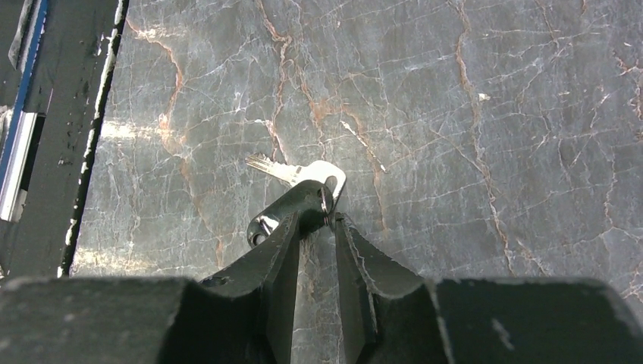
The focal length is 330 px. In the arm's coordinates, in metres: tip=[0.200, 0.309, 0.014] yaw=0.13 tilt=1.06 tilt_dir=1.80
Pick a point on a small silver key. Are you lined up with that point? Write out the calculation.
Small silver key: at (320, 170)
Where the gripper would land if it went straight down: (317, 220)
Gap right in the picture ≈ 0.000 m
Gap up in the picture ≈ 0.025 m
Picture right, in the arm's axes = (cos(yaw), sin(yaw)) = (cos(0.13), sin(0.13)) = (0.992, 0.130)
Picture up, in the arm's axes = (-sin(yaw), cos(yaw)) = (-0.130, 0.992)
Move = gap right × picture right + gap up × picture up = 0.000 × (0.992, 0.130) + 0.025 × (-0.130, 0.992) = (-0.003, 0.025) m
Goal = tip + move = (0.200, 0.309) + (-0.003, 0.025) = (0.197, 0.334) m
Length of the move = √((-0.003)² + 0.025²) = 0.025 m
Lined up (within 0.02 m)? 0.025 ≥ 0.02, so no
